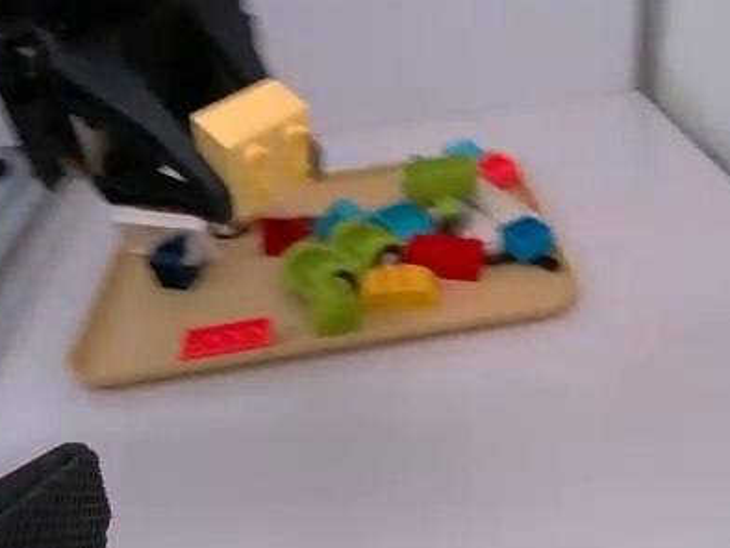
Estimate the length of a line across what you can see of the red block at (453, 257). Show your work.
Actual span: about 6.5 cm
Endpoints: (404, 253), (483, 260)
Span in the image = sqrt((483 - 404)^2 + (260 - 253)^2) = 79 px
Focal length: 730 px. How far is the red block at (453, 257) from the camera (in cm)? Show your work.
Distance from the camera = focal length * actual span / span in the image = 730 * 6.5 / 79 = 60.1 cm
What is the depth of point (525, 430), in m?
0.45
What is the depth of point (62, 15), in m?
0.26
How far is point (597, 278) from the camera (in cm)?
57.5
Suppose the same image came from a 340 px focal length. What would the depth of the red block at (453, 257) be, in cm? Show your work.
Distance from the camera = focal length * actual span / span in the image = 340 * 6.5 / 79 = 28.0 cm
